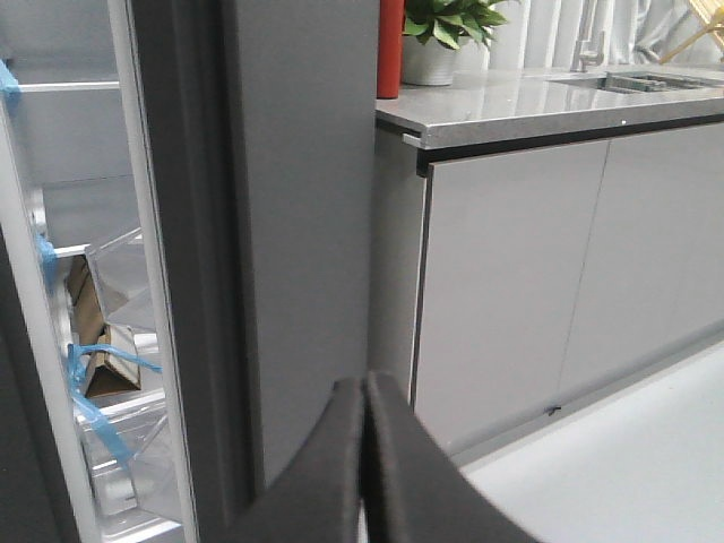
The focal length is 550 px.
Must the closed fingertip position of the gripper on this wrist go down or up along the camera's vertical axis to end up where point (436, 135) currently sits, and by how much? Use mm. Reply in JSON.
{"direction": "up", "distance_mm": 237}

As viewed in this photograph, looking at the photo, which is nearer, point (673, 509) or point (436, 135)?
point (436, 135)

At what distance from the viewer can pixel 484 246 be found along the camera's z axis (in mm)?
1071

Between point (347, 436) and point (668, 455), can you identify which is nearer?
point (347, 436)

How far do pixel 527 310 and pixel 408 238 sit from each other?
0.383m

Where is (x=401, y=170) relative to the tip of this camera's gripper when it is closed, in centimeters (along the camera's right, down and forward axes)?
(6.2, -19.2, 87.2)

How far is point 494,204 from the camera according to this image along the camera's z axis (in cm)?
104.5

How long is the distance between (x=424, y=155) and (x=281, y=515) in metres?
0.910

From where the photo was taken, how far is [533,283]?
1.203 metres

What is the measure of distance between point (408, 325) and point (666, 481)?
31.16 inches

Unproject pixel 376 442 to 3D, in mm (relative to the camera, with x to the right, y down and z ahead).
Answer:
(2, 29, 88)

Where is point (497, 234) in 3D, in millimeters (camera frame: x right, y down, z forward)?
(255, -49, 1080)

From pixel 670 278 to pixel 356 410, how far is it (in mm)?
1681

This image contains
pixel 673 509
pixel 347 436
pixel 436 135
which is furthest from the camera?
pixel 673 509

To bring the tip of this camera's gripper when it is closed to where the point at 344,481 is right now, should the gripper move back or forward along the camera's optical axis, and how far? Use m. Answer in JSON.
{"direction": "back", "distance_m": 0.042}

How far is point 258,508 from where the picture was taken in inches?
2.67

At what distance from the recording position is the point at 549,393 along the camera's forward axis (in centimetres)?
140.8

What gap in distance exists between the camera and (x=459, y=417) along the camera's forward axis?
3.999ft

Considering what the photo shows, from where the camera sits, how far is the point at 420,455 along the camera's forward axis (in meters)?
0.083

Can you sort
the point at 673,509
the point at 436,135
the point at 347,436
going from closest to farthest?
the point at 347,436 < the point at 436,135 < the point at 673,509

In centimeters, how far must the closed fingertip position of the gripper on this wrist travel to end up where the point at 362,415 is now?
2.3

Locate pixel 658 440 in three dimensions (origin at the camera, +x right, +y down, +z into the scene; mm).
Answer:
(765, 472, 1461)

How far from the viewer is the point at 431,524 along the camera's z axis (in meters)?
0.065

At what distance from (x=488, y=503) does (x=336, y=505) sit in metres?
0.019

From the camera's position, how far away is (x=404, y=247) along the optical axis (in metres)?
1.030

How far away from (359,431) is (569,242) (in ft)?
3.996

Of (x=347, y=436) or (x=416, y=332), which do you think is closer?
(x=347, y=436)
